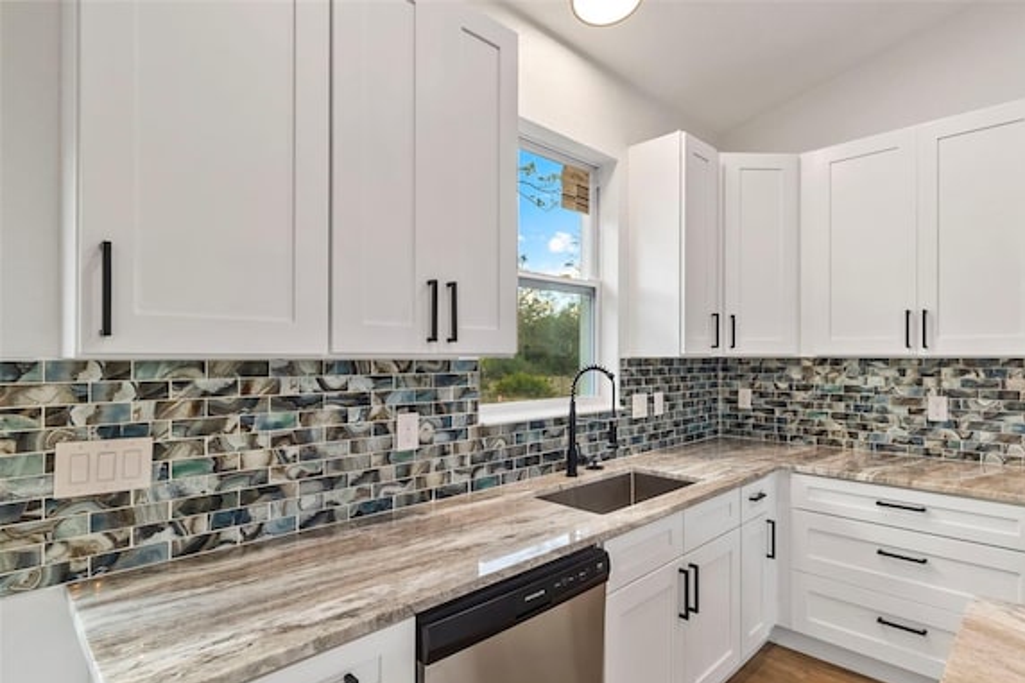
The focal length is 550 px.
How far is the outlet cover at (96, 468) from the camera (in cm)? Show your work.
Endpoints: (53, 470), (152, 464)
Actual size ≈ 21.5 cm
Size in pixels = √((152 - 53)² + (470 - 464)²) = 99 px
Depth = focal length × actual size / size in pixels = 550 × 21.5 / 99 = 119.4 cm
